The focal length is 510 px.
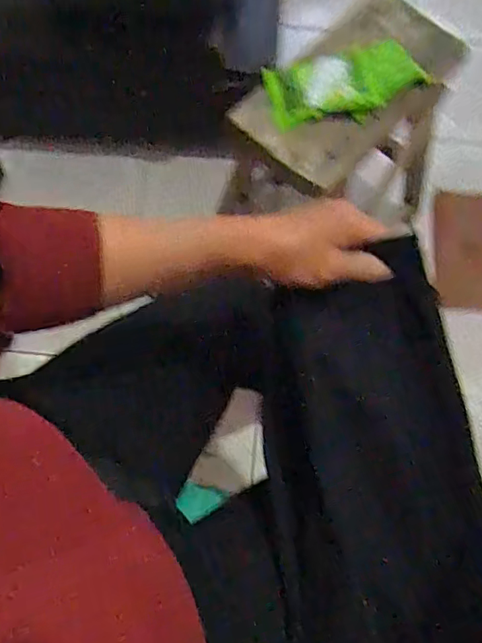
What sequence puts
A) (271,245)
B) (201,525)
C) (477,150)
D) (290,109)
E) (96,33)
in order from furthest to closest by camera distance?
1. (477,150)
2. (96,33)
3. (290,109)
4. (201,525)
5. (271,245)

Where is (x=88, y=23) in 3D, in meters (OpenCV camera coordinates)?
(-0.255, -0.500, 0.861)

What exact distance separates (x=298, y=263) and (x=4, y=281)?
20.2 centimetres

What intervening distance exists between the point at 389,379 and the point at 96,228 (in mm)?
306

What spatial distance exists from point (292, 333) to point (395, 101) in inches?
16.74

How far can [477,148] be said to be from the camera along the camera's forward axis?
1171 mm

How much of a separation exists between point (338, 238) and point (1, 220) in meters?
0.23

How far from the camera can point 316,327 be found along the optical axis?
50.3 cm

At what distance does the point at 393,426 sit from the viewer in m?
0.48

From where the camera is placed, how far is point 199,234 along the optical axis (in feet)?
1.18

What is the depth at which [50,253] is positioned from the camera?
34.3cm

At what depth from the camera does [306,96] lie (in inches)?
27.20

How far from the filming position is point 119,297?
376 millimetres

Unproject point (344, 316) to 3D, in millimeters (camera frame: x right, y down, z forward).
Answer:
(100, -5, 499)

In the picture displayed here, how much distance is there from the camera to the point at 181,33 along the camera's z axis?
894mm

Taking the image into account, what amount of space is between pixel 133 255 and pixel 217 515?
247mm

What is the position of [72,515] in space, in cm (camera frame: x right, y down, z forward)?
(-8.5, 9.8, 26.0)

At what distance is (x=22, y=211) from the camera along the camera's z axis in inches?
13.33

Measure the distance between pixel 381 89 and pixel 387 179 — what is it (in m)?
0.18

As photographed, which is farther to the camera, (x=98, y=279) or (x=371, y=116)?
(x=371, y=116)

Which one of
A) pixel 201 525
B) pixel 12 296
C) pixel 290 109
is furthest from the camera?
pixel 290 109

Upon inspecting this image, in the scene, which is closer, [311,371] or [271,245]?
[271,245]

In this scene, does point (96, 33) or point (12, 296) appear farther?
point (96, 33)
